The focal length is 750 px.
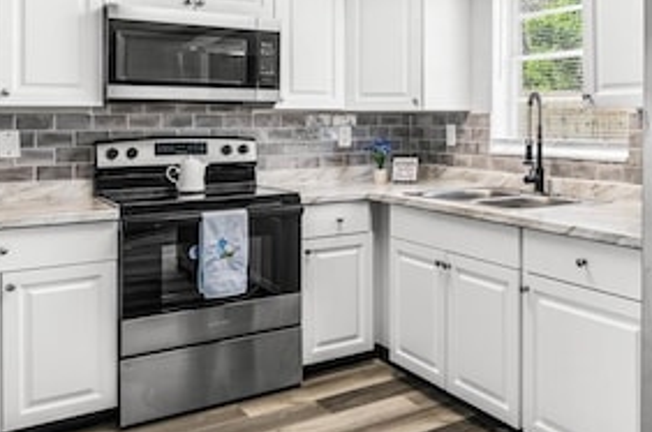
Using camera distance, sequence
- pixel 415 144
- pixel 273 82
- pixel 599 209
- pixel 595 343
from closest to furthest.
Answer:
1. pixel 595 343
2. pixel 599 209
3. pixel 273 82
4. pixel 415 144

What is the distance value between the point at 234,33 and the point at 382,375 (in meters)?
1.77

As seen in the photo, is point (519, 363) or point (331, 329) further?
point (331, 329)

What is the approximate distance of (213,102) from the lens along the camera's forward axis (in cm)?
376

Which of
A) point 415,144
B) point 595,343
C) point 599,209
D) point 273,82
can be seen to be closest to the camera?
point 595,343

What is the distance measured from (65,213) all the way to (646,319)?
2.23 m

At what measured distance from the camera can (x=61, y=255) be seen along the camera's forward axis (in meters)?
3.16

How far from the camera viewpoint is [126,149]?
148 inches

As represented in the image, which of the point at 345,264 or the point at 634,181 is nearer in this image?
the point at 634,181

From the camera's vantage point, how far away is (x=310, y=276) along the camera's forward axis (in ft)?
12.0

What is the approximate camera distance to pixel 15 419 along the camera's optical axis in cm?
316

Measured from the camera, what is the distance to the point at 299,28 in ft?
12.8

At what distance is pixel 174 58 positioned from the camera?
3489 millimetres

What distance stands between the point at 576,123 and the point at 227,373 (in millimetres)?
1943

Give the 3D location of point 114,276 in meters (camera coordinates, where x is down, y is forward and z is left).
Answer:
(0.23, 3.25, 0.82)

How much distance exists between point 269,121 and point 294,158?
25cm

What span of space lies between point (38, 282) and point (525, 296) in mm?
1845

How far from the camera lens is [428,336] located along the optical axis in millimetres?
3393

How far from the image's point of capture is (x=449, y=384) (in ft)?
10.7

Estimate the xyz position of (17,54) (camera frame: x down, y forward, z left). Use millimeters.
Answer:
(-688, 3361, 1254)

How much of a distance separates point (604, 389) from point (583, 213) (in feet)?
2.11

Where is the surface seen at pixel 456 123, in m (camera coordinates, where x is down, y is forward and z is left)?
(-0.53, 4.23, -0.76)
